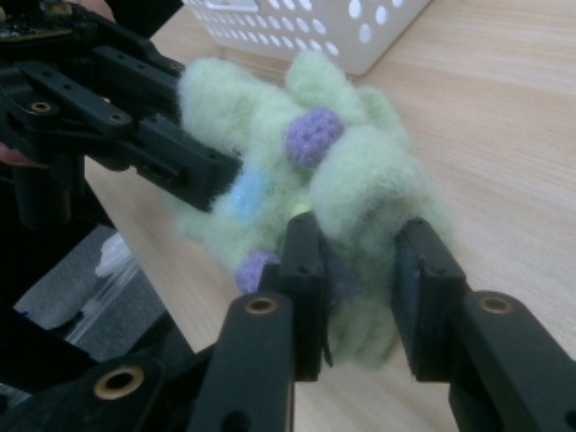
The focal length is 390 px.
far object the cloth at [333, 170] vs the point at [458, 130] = the point at [458, 130]
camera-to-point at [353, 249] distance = 0.087 m
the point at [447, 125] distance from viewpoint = 0.180 m
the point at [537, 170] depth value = 0.145 m
